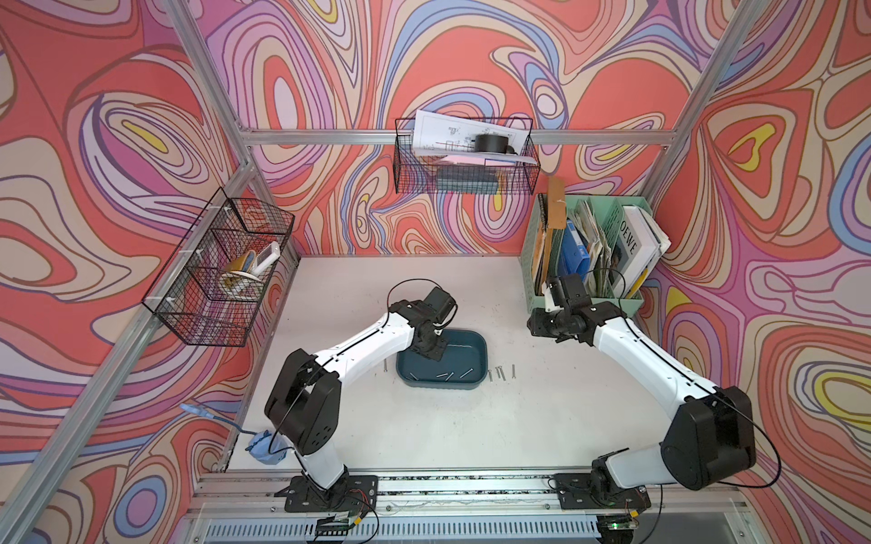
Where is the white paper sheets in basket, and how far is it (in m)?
(443, 139), 0.882 m
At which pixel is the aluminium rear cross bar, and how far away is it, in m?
(638, 135), 0.932 m
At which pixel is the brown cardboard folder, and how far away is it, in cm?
(556, 198), 89.1 cm
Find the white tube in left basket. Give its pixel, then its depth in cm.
(271, 252), 75.9 cm
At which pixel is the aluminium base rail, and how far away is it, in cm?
(222, 503), 74.4 cm
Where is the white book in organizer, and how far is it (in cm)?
(642, 245), 88.9 cm
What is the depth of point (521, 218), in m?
1.152
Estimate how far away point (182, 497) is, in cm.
71.5
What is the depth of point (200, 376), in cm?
78.9
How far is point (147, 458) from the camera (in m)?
0.635
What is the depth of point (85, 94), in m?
0.526
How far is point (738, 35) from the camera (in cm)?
72.4
